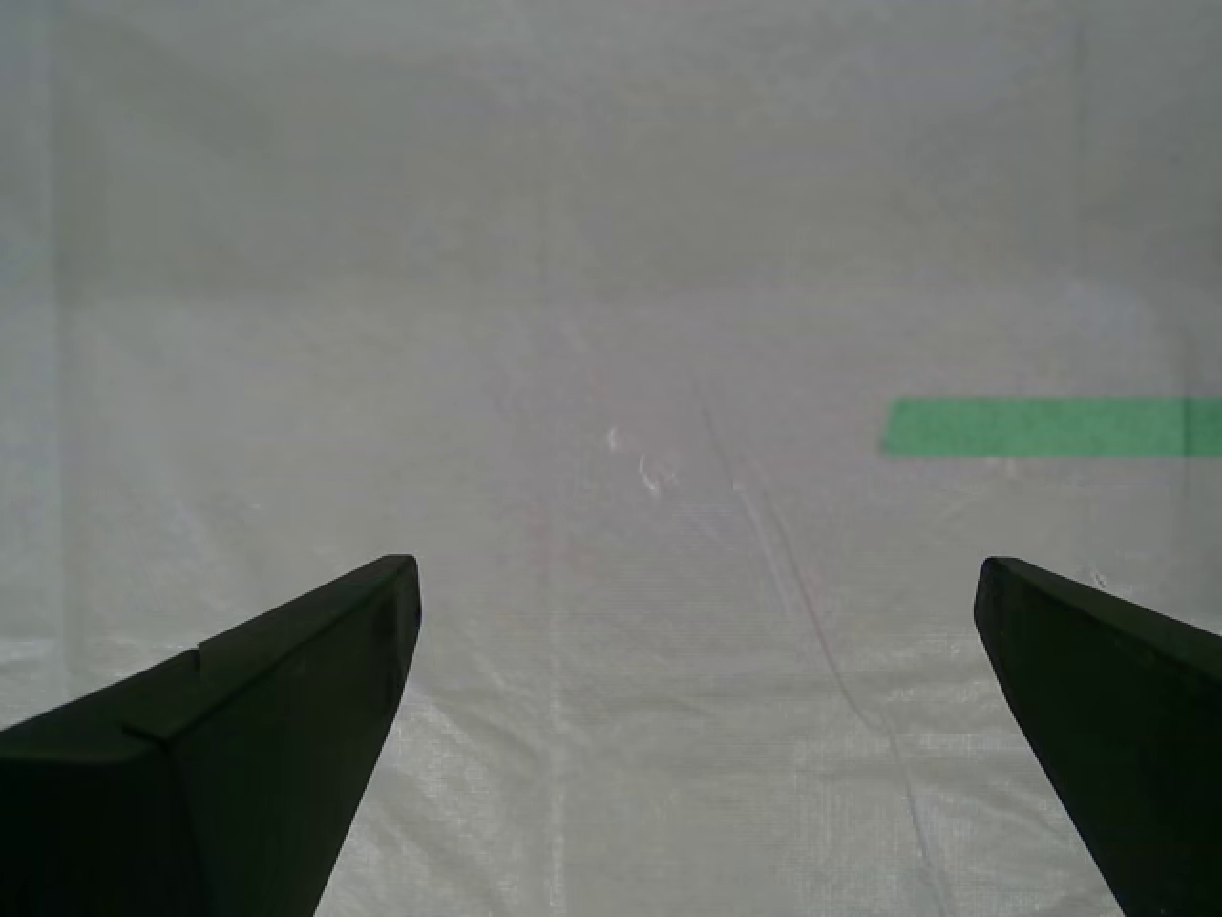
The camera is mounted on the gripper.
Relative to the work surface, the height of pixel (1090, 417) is 0 mm.
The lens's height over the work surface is 249 mm.
